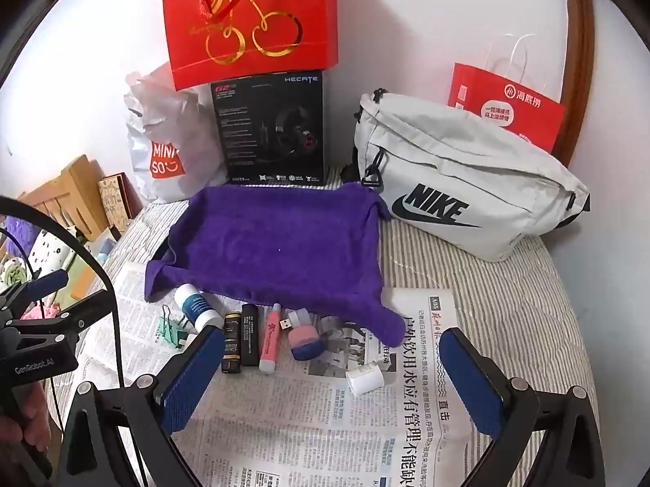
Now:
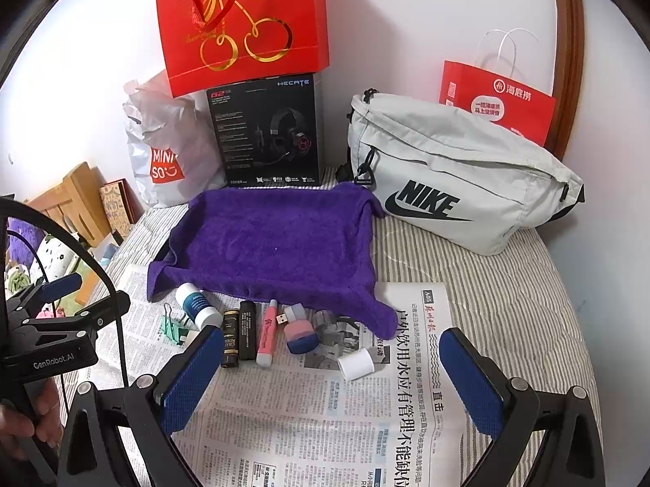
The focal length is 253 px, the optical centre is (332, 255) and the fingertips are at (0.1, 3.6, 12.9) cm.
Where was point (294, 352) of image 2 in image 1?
[298, 358]
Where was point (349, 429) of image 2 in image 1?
[355, 439]
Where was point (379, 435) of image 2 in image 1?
[385, 444]
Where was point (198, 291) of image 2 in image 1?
[198, 293]
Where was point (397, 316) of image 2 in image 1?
[404, 323]
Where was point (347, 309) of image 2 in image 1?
[353, 314]
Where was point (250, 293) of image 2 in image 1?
[252, 296]
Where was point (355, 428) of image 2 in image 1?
[361, 438]
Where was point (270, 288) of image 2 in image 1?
[273, 291]
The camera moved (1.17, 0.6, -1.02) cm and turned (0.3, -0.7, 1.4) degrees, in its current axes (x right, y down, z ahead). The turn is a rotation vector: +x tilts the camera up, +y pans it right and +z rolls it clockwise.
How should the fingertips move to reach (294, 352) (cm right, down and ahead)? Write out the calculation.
In image 1: (298, 358)
Lens distortion: small
With the camera's turn undone = (298, 358) rotated by (-0.3, 0.7, -1.4) degrees = (304, 360)
Parallax in x = 304 - 294 = 10 px
Pixels from centre = 304 - 332 = -28 px
Depth = (focal length · move right - pixels from centre · move ahead) / parallax = (253 · 1.17 - (-28) · (-1.02)) / 10 = (296.01 - 28.56) / 10 = 267.45 / 10 = 26.7 cm
Right of the camera ≈ -4.3 cm
Down from the camera ≈ 10.9 cm
Offset = (right, down, depth) - fingertips = (-4.3, 10.9, 26.7) - (0.1, 3.6, 12.9) = (-4.4, 7.3, 13.8) cm
If I closed now, would that point be between the fingertips? no
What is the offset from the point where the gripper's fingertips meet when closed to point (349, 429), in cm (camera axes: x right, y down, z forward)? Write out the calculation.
In image 1: (355, 439)
Lens distortion: too large to triangulate
Depth ≈ 20.4 cm
Right of the camera ≈ 1.7 cm
Down from the camera ≈ 17.0 cm
Offset = (right, down, depth) - fingertips = (1.7, 17.0, 20.4) - (0.1, 3.6, 12.9) = (1.6, 13.4, 7.5) cm
If I closed now, would that point be between the fingertips? no
